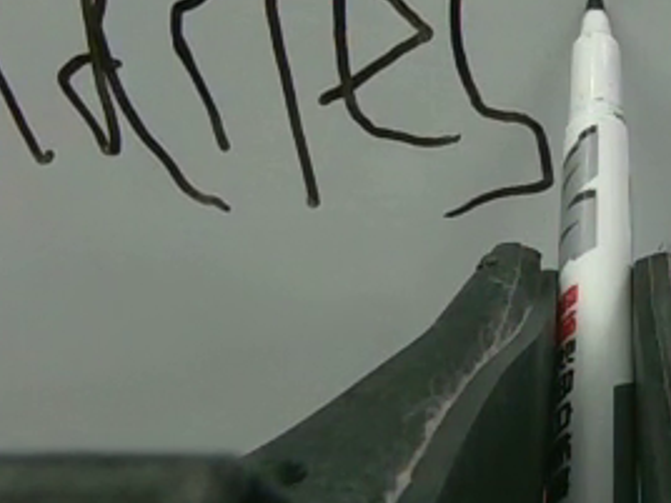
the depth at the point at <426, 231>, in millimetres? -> roughly 222 millimetres
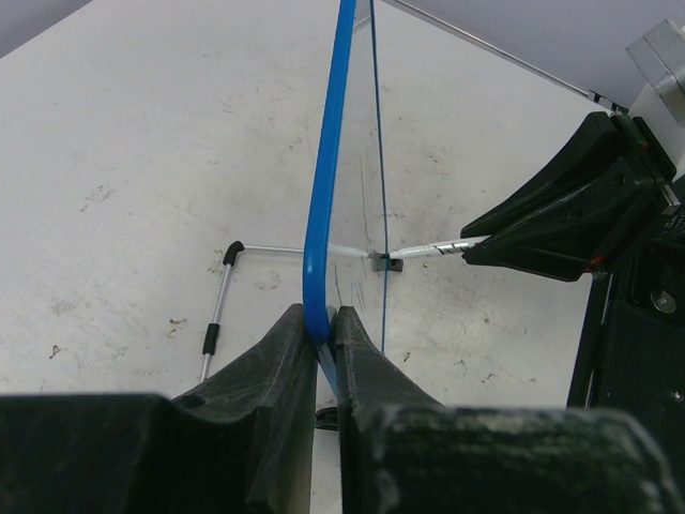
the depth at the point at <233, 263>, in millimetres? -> roughly 440 millimetres
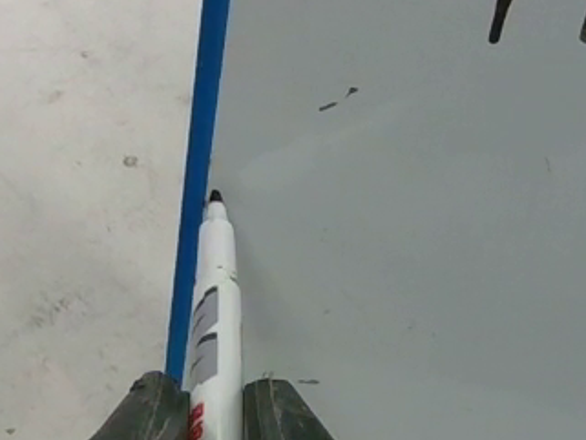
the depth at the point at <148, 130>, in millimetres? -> roughly 381 millimetres
